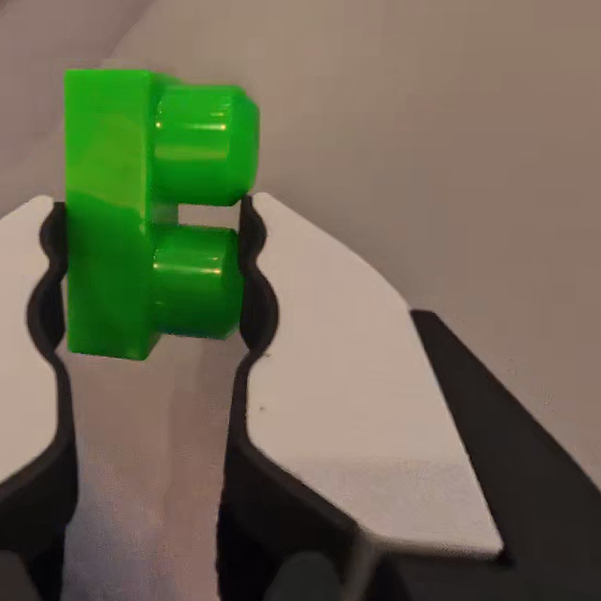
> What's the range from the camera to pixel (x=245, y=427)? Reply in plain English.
7.6cm or so.
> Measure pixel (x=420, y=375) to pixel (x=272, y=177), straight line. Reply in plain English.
Around 18.6cm.
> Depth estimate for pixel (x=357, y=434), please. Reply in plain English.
Around 7.8cm.
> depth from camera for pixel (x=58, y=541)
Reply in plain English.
26.6cm or so.
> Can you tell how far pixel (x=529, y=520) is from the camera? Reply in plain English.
Approximately 7.3cm.
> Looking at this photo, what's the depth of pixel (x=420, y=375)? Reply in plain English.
Close to 8.8cm.
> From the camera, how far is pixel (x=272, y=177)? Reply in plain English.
Pixel (x=272, y=177) sits about 26.1cm away.
